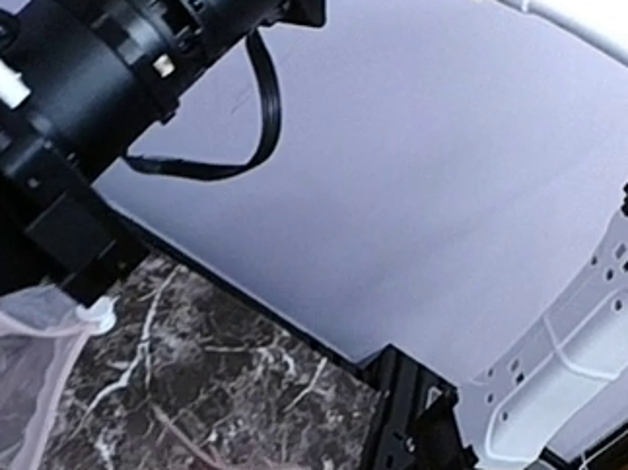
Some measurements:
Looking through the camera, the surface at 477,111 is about 58.2 centimetres away.
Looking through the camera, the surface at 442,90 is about 58.2 centimetres away.
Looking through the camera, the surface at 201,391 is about 53.6 centimetres away.
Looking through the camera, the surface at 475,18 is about 54.4 centimetres away.
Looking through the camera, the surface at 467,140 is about 59.8 centimetres away.
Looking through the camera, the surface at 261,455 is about 52.2 centimetres away.
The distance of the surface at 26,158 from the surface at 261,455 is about 42.5 centimetres.
